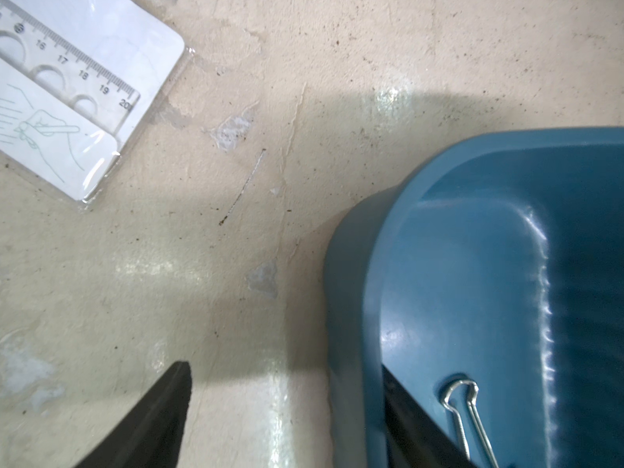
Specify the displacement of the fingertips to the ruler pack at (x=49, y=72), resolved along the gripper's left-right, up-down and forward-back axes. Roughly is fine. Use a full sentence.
To bring the fingertips to the ruler pack, the gripper must move 9cm to the left, 9cm up and 6cm forward.
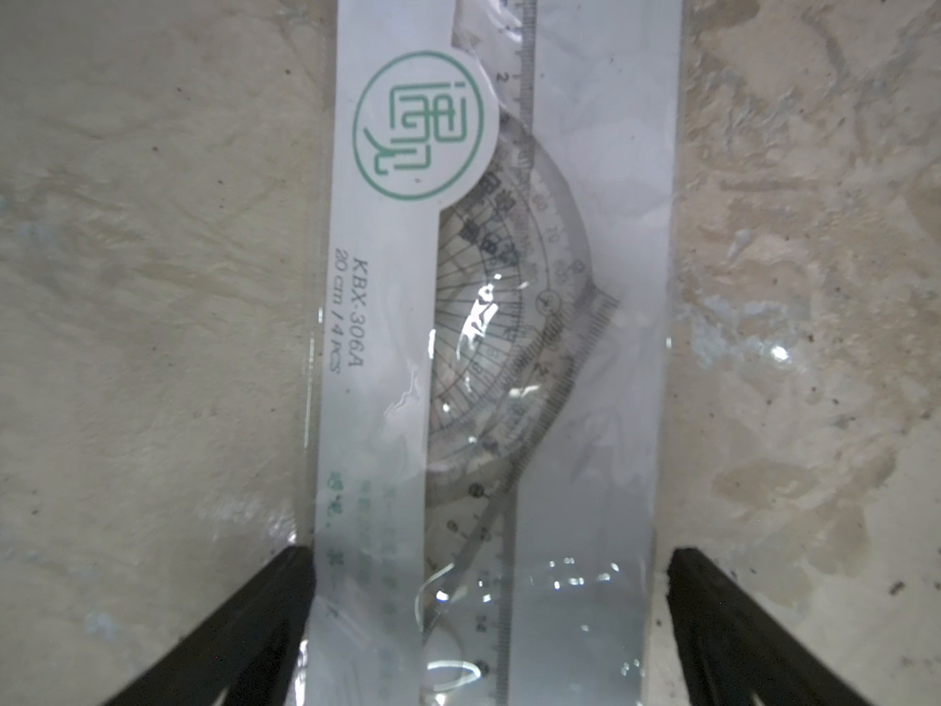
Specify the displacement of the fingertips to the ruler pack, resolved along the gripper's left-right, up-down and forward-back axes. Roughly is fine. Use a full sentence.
To bring the fingertips to the ruler pack, the gripper must move 0cm to the left, 5cm up and 2cm forward.
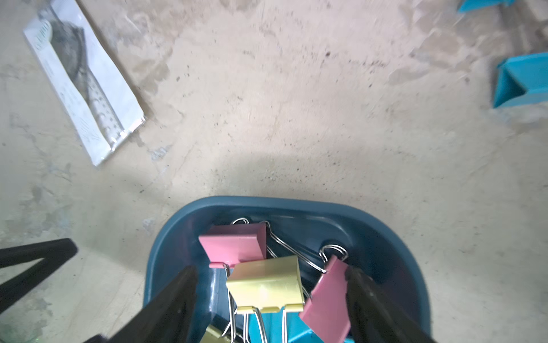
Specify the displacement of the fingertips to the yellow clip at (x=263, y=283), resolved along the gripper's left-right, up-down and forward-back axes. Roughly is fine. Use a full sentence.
To bring the fingertips to the yellow clip at (x=263, y=283), the gripper must move 1cm to the left, 4cm down and 3cm forward.
